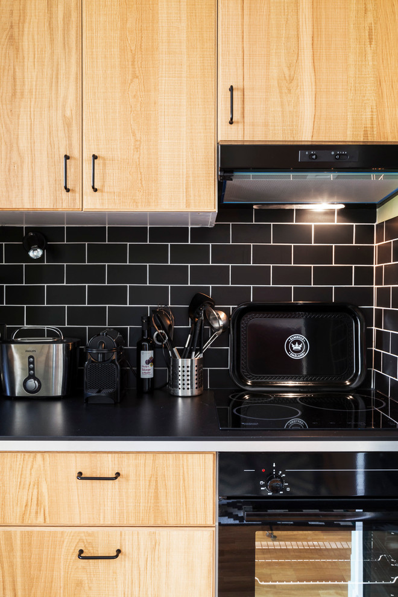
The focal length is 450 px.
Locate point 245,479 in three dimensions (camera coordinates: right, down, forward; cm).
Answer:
(13, 51, 126)

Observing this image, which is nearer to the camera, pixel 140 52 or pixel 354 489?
pixel 354 489

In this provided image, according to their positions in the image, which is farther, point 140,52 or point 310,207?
point 310,207

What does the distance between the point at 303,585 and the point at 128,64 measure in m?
1.72

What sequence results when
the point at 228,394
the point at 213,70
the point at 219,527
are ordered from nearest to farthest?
the point at 219,527 < the point at 213,70 < the point at 228,394

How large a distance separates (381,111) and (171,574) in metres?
1.57

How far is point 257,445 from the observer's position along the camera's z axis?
1265 mm

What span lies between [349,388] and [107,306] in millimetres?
1075

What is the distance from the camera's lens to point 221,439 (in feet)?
4.14

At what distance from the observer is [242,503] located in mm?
1252

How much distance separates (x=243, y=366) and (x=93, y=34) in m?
1.35

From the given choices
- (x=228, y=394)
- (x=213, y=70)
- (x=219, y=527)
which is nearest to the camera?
(x=219, y=527)

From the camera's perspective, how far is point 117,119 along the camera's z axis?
150 cm

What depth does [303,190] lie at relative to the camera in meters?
1.63

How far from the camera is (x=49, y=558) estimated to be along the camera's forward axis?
1.26m

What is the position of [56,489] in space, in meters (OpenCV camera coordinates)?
(-0.40, 0.54, 1.26)

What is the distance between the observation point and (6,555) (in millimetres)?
1256

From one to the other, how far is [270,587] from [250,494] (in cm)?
28

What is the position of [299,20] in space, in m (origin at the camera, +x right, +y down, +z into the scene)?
(0.33, -0.92, 1.47)

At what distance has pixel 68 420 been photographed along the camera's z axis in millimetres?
1412

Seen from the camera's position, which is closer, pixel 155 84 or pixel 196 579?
pixel 196 579

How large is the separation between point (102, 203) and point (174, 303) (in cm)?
56

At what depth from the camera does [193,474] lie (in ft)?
4.13
